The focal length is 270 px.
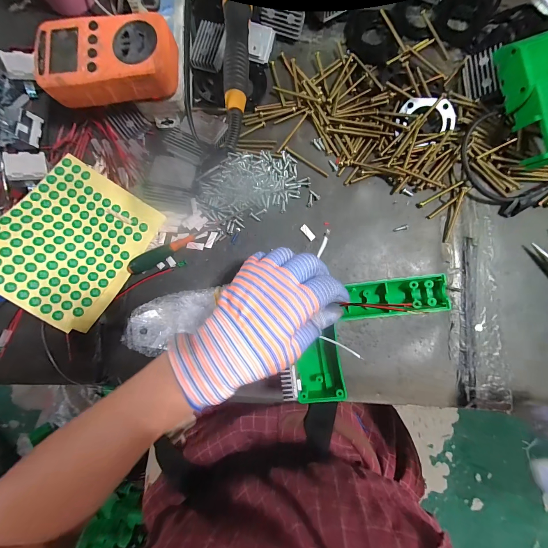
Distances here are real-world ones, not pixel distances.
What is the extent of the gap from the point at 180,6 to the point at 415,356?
0.45 metres

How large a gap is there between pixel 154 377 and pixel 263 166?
23.1cm

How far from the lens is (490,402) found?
267 mm

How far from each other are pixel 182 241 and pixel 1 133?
0.782 ft

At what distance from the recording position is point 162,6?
0.28 metres

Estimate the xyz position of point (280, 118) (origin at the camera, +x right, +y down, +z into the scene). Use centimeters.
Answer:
(0.7, -17.3, 29.8)

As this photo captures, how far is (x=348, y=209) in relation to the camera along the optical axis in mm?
290

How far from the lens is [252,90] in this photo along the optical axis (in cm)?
30.8

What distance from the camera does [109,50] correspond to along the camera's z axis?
24.6 cm

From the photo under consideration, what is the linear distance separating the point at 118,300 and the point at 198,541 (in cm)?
22.4

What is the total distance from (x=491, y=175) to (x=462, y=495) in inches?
48.27

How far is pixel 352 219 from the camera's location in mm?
289

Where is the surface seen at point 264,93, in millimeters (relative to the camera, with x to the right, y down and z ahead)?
(-11, -207, 307)

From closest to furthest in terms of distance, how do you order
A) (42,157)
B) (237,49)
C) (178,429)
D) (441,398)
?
(237,49) < (441,398) < (42,157) < (178,429)

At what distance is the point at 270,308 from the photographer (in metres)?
0.19

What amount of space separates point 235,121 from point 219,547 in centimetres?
29.5

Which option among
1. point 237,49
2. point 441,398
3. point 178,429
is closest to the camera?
point 237,49

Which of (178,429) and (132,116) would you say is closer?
(132,116)

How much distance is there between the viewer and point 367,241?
288 mm

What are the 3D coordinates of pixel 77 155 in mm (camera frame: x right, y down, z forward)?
(-228, -138, 308)

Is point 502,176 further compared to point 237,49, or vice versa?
point 502,176

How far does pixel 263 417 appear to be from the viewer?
0.32 meters

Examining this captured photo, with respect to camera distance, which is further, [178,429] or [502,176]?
[178,429]
